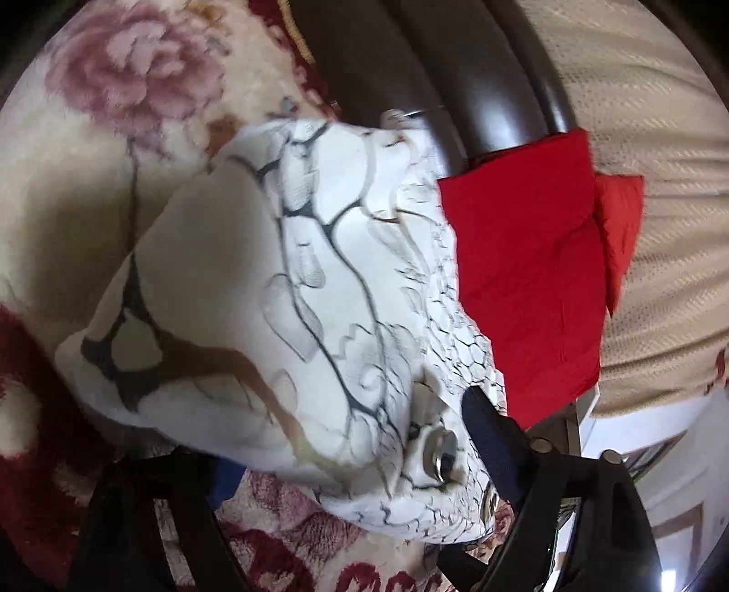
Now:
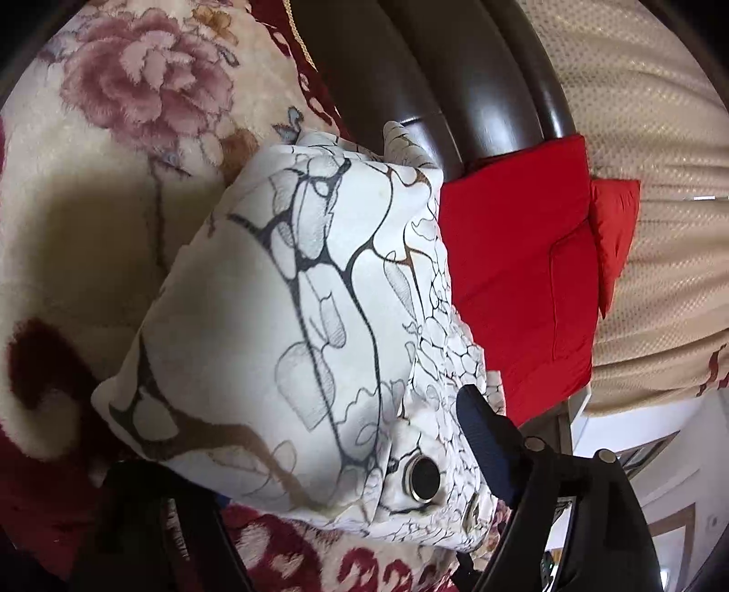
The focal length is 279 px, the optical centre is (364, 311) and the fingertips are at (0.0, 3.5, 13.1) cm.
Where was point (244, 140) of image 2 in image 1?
[233, 126]
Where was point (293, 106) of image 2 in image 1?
[288, 96]
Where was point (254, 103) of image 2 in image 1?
[246, 92]
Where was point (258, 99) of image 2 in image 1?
[250, 88]
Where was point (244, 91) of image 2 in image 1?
[236, 79]
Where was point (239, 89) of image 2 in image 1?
[230, 77]
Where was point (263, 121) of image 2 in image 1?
[255, 109]
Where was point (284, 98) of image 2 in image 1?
[278, 88]
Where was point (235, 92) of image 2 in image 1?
[226, 79]
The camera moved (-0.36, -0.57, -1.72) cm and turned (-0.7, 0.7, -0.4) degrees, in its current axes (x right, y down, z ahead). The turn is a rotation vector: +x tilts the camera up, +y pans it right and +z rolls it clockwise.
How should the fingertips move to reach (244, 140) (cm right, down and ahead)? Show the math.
Same point in image 1: (233, 126)
Lens distortion: too large to triangulate
Depth ≈ 14.7 cm
Right of the camera ≈ -8.0 cm
Down from the camera ≈ -11.4 cm
Offset = (right, down, depth) - fingertips = (-8.0, -11.4, 14.7) - (0.0, 3.5, 13.1) = (-8.0, -14.9, 1.6) cm
Would closing now pinch that exact spot? no
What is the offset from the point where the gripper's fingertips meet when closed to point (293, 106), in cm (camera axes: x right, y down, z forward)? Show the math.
Same point in image 1: (288, 96)
Lens distortion: too large to triangulate
Depth ≈ 20.7 cm
Right of the camera ≈ -6.8 cm
Down from the camera ≈ -19.6 cm
Offset = (right, down, depth) - fingertips = (-6.8, -19.6, 20.7) - (0.0, 3.5, 13.1) = (-6.8, -23.1, 7.6) cm
Would closing now pinch that exact spot? no
